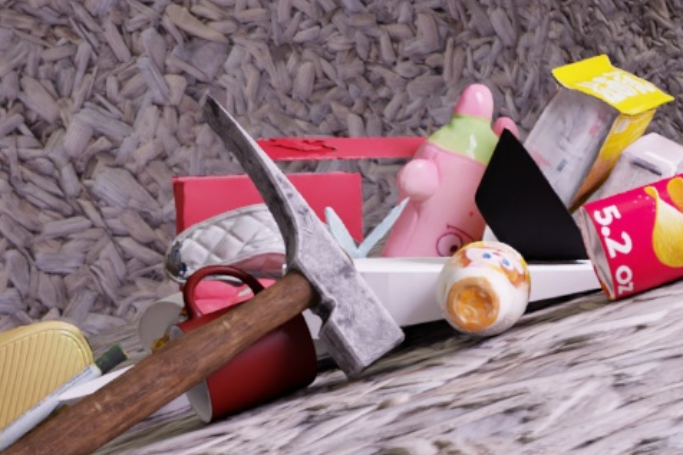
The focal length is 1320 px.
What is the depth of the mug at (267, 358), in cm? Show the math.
Endpoints: (208, 265), (255, 406)
Actual span ≈ 10.5 cm
Span in the image = sqrt((255 - 208)^2 + (406 - 265)^2) = 149 px
Distance from the camera = focal length * actual span / span in the image = 1320 * 10.5 / 149 = 93.0 cm
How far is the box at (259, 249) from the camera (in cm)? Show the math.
Endpoints: (140, 317), (361, 204)
Actual span ≈ 29.6 cm
Span in the image = sqrt((361 - 140)^2 + (317 - 204)^2) = 248 px
Distance from the camera = focal length * actual span / span in the image = 1320 * 29.6 / 248 = 157.5 cm
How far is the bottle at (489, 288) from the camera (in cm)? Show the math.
Endpoints: (483, 240), (483, 336)
Actual span ≈ 6.5 cm
Span in the image = 336 - 240 = 96 px
Distance from the camera = focal length * actual span / span in the image = 1320 * 6.5 / 96 = 89.4 cm
